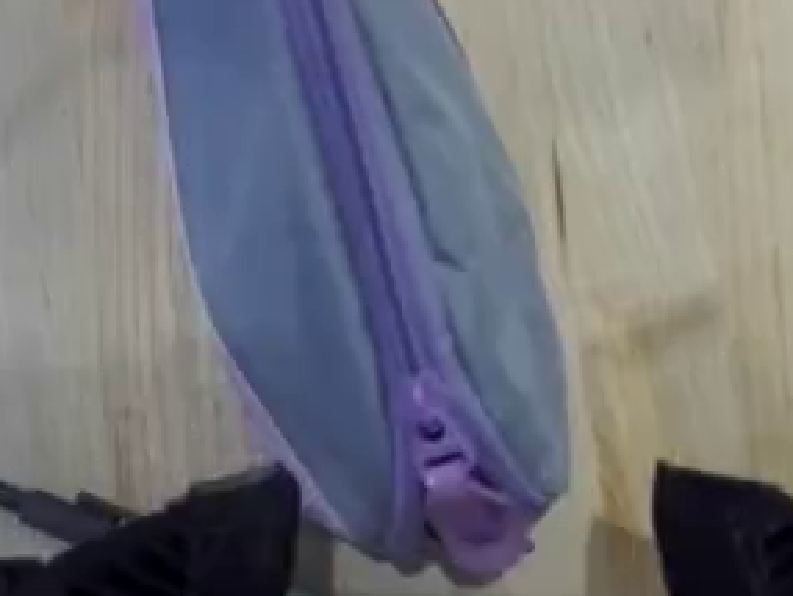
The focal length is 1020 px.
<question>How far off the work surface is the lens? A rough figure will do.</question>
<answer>about 11 in</answer>
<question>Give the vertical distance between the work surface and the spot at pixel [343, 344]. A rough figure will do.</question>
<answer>about 3 in</answer>
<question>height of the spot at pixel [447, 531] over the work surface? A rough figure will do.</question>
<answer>about 3 in</answer>
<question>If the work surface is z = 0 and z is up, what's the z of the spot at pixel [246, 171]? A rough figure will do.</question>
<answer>about 3 in</answer>
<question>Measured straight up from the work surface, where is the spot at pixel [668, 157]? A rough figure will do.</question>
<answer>about 0 in</answer>
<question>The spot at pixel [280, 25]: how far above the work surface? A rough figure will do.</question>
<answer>about 4 in</answer>
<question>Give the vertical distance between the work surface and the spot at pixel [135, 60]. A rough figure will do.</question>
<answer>about 0 in</answer>
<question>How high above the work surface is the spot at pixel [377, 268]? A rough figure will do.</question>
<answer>about 4 in</answer>
